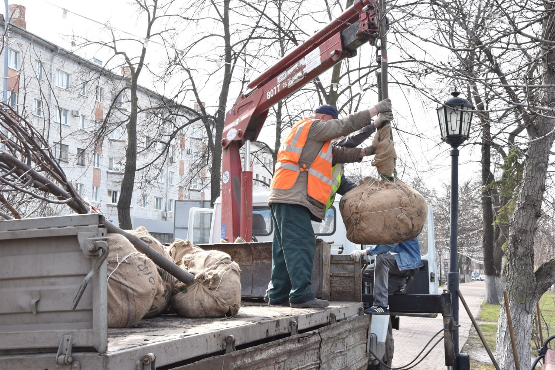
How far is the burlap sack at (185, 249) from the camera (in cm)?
419.1
